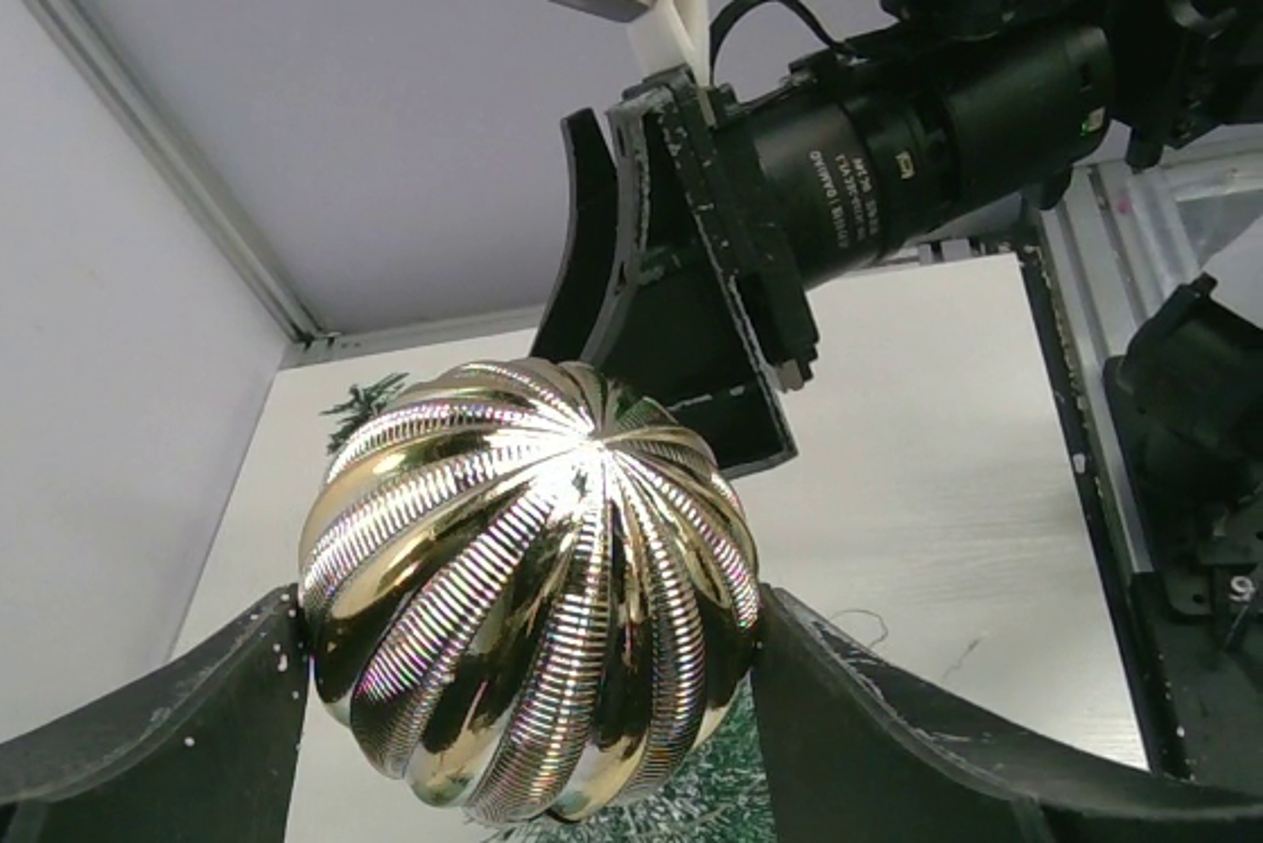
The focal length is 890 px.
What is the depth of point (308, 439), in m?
0.855
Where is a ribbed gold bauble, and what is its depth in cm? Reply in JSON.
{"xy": [529, 591], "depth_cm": 12.4}
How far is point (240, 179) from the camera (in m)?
0.849
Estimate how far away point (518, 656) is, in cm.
12.3
